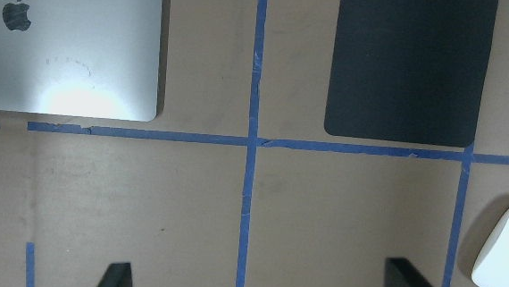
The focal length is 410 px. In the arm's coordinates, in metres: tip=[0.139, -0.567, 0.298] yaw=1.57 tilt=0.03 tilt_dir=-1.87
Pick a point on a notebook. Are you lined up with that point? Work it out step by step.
Notebook: pixel (45, 12)
Going straight down, the gripper lands at: (245, 149)
Offset right in the picture ~ -0.209 m
Offset up in the picture ~ 0.150 m
Picture right, in the arm's axes = (cos(yaw), sin(yaw)) = (cos(1.57), sin(1.57)) = (0.001, 1.000)
Picture up, in the arm's axes = (-sin(yaw), cos(yaw)) = (-1.000, 0.001)
Move = offset right * picture right + offset up * picture up = -0.209 * (0.001, 1.000) + 0.150 * (-1.000, 0.001) = (-0.150, -0.209) m
Goal = tip + move = (0.139, -0.567) + (-0.150, -0.209) = (-0.011, -0.776) m
Length of the move = sqrt((-0.150)**2 + (-0.209)**2) = 0.257 m
Lined up (within 0.02 m)? 0.257 >= 0.02, so no
